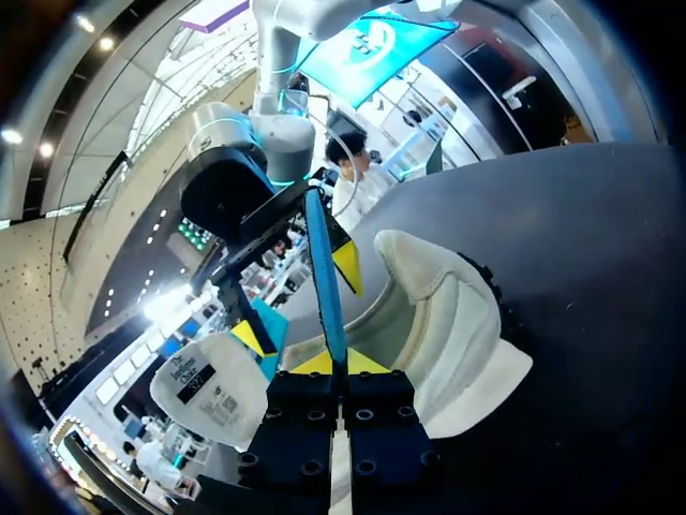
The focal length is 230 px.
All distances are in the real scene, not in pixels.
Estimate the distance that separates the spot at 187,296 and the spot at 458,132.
It comes to 7247 millimeters.

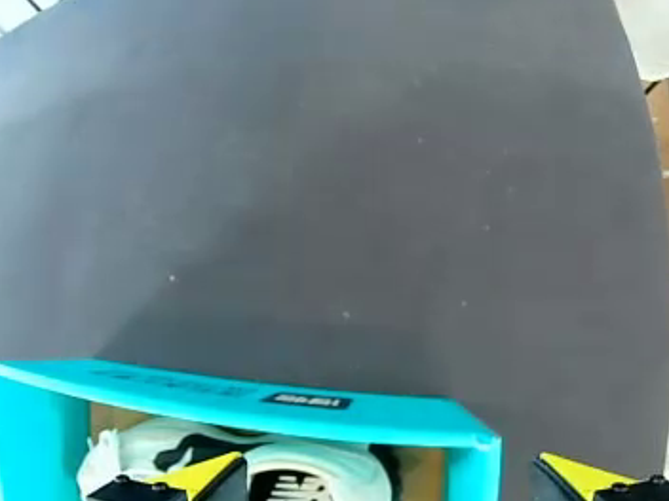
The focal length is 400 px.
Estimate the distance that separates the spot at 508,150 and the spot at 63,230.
It comes to 493 millimeters.

